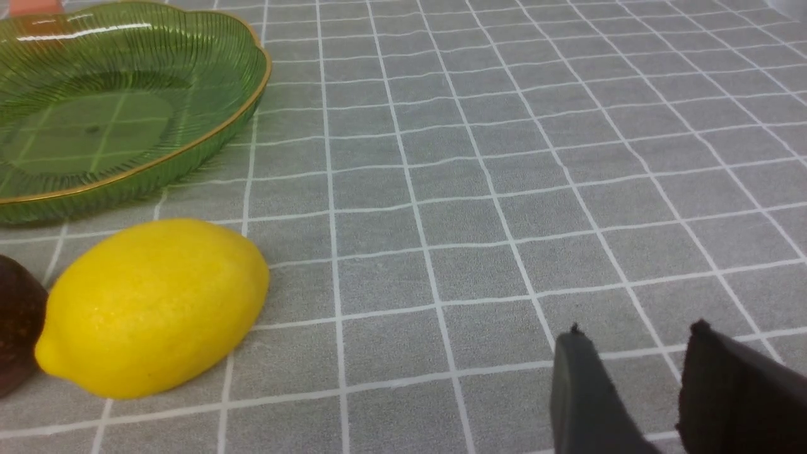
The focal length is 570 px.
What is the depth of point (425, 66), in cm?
46.0
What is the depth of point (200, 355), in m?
0.23
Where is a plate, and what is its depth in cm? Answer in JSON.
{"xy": [135, 76], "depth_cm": 43.9}
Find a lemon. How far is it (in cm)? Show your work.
Location: (155, 300)
Opposite edges: (110, 237), (188, 379)
Apparent size = √((188 − 110)² + (379 − 237)²) = 162 px
True size ≈ 6.6 cm
Depth = focal length × true size ÷ apparent size = 570 × 6.6 ÷ 162 = 23.2 cm
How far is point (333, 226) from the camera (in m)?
0.32
